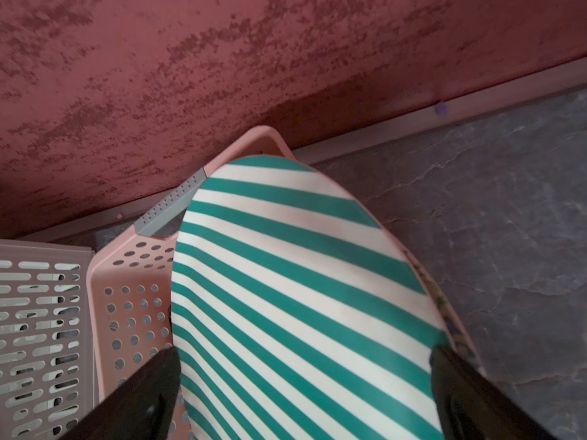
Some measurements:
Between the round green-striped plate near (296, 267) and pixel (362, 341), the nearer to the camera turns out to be pixel (362, 341).
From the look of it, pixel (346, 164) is 25.9 cm from the camera.
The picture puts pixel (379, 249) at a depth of 11.1 cm.
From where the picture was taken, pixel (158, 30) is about 15.9 cm away.
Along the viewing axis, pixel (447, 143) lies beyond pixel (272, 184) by 7.2 cm.
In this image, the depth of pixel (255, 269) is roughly 17.6 cm.
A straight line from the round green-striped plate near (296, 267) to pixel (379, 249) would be 5.3 cm long.
